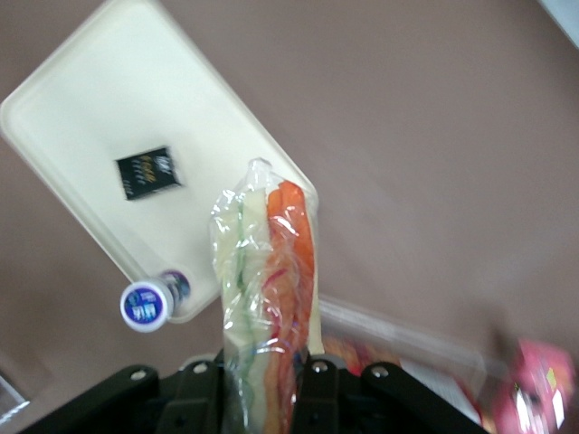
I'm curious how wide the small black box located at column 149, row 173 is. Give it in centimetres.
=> My estimate is 6.9 centimetres.
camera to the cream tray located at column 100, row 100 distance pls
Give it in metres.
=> 0.465 metres from the camera.
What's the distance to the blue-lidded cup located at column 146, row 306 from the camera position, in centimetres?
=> The depth is 38.8 centimetres.
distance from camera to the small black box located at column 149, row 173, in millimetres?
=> Somewhere near 441 millimetres.
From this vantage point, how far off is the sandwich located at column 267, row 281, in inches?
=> 5.4 inches or so.
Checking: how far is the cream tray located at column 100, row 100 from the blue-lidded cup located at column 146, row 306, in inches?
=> Roughly 11.2 inches in a straight line.
